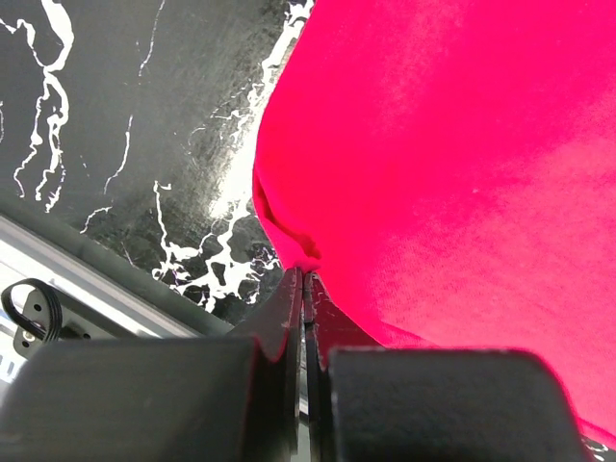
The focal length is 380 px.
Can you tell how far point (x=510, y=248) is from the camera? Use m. 0.21 meters
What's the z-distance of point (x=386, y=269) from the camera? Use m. 0.22 meters
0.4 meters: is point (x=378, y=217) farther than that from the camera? No
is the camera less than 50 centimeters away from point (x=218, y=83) Yes
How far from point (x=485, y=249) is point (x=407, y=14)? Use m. 0.13 meters
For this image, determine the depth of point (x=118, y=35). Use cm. 20 centimeters
